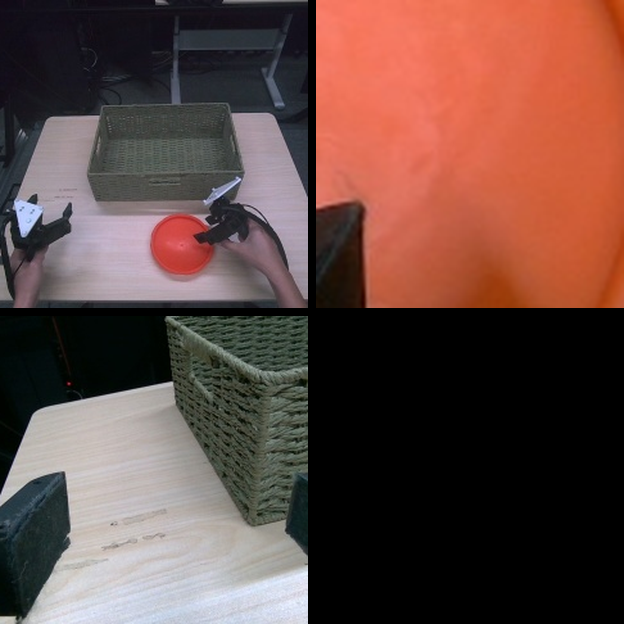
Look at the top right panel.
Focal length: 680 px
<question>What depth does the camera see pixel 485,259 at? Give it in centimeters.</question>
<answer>12.0 centimeters.</answer>
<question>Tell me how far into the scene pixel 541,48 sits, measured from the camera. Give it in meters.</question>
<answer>0.127 meters.</answer>
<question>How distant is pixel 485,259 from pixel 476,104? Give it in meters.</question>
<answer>0.029 meters.</answer>
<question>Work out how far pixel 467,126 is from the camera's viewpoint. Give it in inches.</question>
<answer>5.1 inches.</answer>
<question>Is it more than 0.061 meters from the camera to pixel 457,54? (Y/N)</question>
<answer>Y.</answer>
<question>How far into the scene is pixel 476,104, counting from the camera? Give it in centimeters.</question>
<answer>12.9 centimeters.</answer>
